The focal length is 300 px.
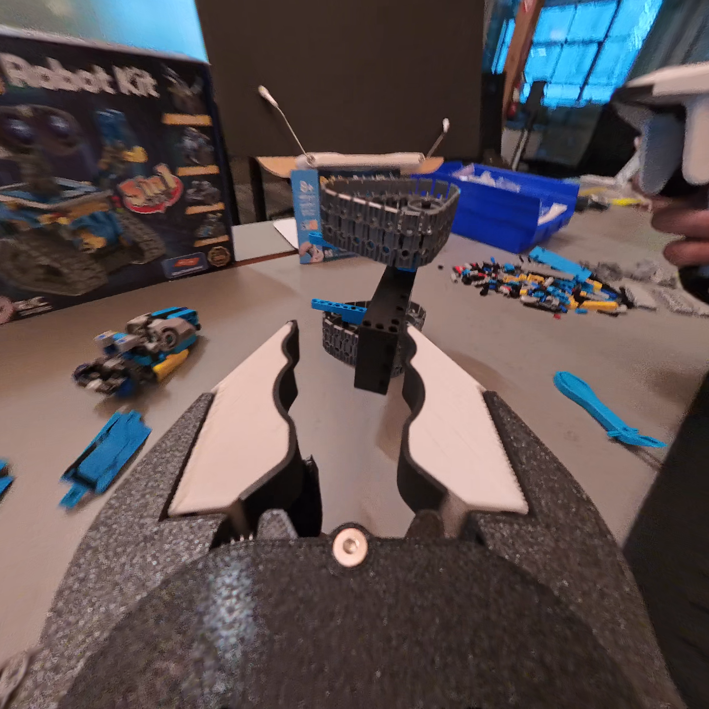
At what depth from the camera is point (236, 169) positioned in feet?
9.707

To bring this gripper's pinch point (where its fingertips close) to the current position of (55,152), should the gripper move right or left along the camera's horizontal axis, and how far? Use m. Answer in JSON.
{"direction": "left", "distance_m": 0.266}

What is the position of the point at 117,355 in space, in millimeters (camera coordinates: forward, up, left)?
(237, -1, 188)

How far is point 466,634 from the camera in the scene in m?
0.042

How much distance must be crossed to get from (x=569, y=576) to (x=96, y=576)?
3.21 inches

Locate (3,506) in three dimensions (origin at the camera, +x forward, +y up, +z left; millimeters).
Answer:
(180, -92, 212)

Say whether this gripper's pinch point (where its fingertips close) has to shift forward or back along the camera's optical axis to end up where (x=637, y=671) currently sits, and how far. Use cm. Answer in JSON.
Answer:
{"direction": "back", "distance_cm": 11.1}

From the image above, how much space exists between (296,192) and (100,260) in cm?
25.1

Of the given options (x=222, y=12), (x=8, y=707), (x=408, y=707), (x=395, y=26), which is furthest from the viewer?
(x=395, y=26)

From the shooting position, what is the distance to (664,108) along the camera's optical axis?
7.46 inches

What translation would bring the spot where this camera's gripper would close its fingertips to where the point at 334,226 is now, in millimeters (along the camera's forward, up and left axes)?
(66, 79, 15)

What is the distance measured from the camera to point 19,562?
0.159m

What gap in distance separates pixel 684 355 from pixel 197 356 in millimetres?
543

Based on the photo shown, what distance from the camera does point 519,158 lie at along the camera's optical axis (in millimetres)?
3770

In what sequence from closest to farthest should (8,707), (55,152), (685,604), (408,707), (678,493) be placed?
(408,707), (8,707), (685,604), (678,493), (55,152)

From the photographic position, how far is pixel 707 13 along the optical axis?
4.595 metres

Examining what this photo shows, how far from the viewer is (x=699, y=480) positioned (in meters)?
0.204

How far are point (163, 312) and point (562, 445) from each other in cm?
36.9

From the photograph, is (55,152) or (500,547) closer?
(500,547)

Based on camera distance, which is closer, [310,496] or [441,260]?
[310,496]

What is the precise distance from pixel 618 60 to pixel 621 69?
0.431 ft

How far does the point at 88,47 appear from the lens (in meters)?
0.244

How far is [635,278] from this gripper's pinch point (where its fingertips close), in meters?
0.609

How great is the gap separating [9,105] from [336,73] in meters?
0.352

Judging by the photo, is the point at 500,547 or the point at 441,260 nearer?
the point at 500,547

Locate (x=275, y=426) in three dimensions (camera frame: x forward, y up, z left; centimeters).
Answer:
(8.0, -1.9, 2.1)

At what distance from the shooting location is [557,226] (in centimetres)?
59.4
